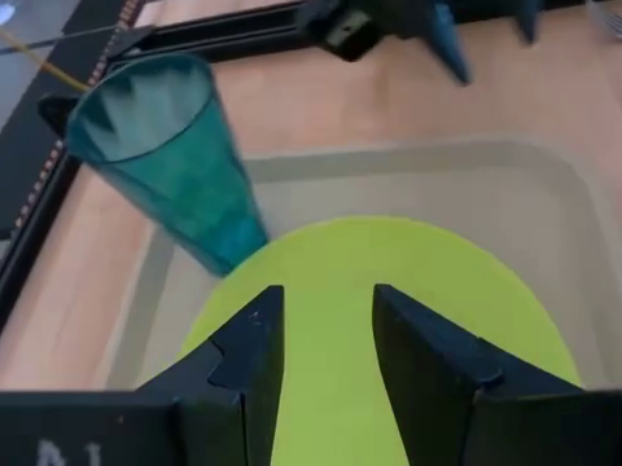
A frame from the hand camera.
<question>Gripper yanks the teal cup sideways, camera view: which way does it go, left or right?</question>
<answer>right</answer>
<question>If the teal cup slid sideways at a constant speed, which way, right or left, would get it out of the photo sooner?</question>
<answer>left</answer>
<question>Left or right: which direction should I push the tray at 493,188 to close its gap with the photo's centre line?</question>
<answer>left</answer>
